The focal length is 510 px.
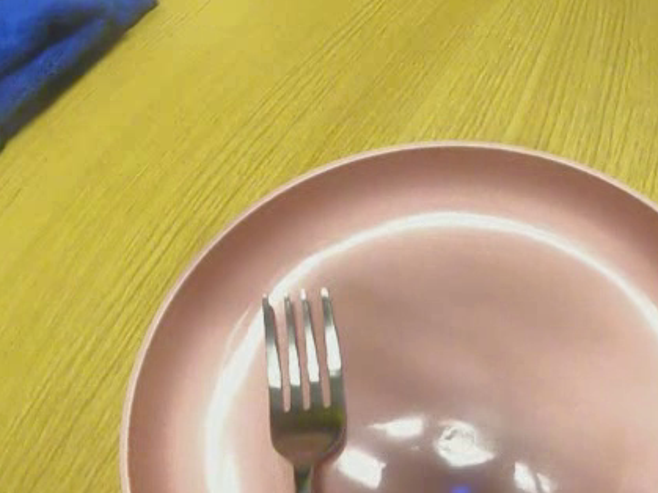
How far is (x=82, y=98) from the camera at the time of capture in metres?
0.284

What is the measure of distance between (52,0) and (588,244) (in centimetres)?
33.8

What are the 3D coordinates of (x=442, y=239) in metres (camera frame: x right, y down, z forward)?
(0.038, -0.004, 0.173)

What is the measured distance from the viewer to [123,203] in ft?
0.732

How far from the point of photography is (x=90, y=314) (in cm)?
19.1

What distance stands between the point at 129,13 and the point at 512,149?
0.297 meters

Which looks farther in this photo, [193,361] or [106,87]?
[106,87]

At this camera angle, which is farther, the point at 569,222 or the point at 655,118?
the point at 655,118

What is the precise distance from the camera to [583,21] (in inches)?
10.61

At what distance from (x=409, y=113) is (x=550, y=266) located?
109 mm

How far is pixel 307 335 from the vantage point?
159 millimetres

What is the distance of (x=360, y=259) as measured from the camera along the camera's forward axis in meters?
0.172

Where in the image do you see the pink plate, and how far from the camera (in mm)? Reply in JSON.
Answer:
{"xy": [551, 269], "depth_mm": 162}

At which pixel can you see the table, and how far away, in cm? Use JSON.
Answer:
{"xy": [267, 93], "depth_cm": 25.4}

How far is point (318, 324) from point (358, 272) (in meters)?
0.024

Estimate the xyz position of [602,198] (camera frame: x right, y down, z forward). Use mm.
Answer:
(91, -22, 156)

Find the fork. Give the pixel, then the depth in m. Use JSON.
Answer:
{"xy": [303, 410], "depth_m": 0.144}

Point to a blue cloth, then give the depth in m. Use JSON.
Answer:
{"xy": [2, 66], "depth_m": 0.246}

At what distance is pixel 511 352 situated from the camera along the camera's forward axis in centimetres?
15.1

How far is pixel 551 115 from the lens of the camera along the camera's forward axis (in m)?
0.220

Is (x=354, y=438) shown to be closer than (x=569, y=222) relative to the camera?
Yes
